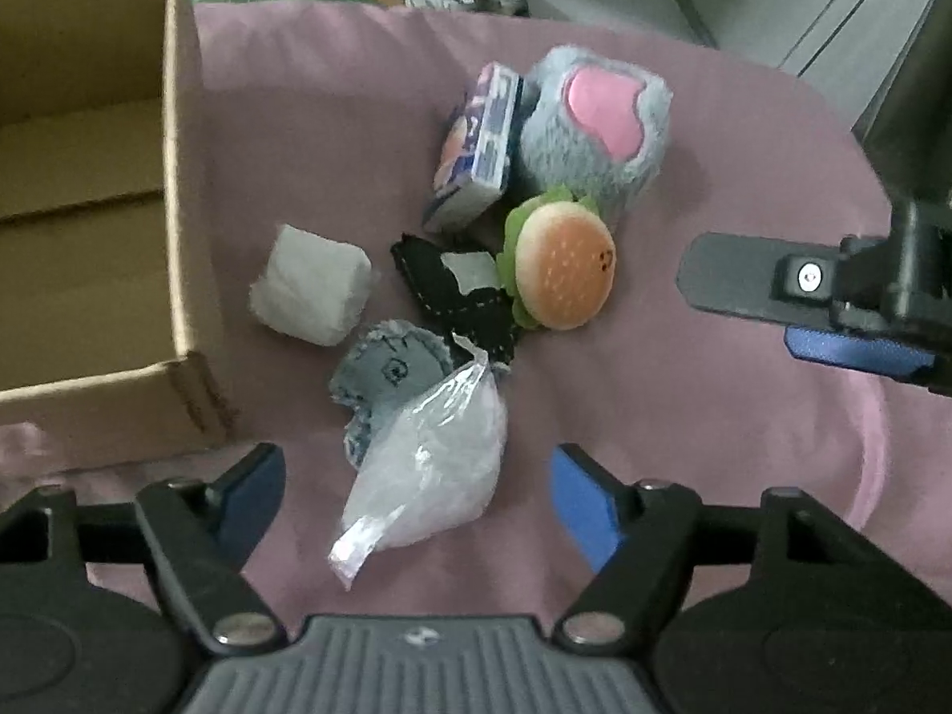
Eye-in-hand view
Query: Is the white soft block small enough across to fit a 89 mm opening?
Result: yes
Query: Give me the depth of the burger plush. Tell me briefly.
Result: Roughly 237 mm from the viewpoint.
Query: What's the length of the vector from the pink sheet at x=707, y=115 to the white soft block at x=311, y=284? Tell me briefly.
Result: About 278 mm.
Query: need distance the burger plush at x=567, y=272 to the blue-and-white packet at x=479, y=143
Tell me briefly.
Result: About 64 mm apart.
